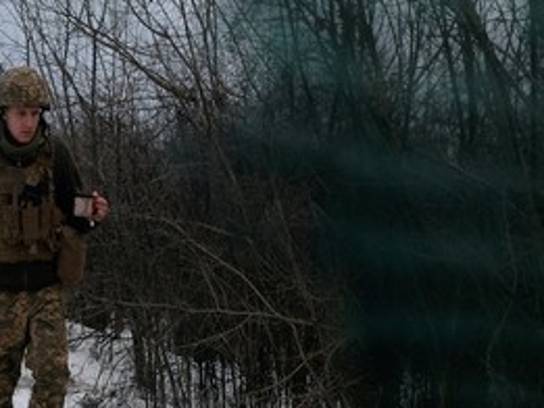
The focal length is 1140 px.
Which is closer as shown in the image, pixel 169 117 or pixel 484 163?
pixel 484 163

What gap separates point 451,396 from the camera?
4462mm

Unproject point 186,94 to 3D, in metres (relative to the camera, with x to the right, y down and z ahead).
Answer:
(-0.49, -0.62, 6.53)

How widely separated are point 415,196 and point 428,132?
0.25m

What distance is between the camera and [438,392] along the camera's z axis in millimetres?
4516

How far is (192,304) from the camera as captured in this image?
705 centimetres

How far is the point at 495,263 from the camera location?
3.92 meters

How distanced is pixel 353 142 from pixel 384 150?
24 cm

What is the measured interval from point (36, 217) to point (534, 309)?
1.71m

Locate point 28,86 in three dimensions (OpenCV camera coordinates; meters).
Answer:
(-0.79, -0.38, 3.68)

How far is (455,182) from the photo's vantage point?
3.90 metres

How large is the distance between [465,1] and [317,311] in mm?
2309

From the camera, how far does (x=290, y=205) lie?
5600mm

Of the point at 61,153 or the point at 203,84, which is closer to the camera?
the point at 61,153

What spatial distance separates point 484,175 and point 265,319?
9.46 ft

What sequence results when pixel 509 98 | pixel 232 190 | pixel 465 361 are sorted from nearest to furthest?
1. pixel 509 98
2. pixel 465 361
3. pixel 232 190

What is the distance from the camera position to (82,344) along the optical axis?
26.6 ft

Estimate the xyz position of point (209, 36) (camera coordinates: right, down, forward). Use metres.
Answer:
(-0.34, -0.91, 6.24)

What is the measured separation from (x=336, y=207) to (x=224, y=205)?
1574 millimetres

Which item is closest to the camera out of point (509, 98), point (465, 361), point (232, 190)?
point (509, 98)

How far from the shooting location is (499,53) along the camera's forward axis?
363 cm

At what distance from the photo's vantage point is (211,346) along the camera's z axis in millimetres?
7099

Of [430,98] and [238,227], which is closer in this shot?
[430,98]
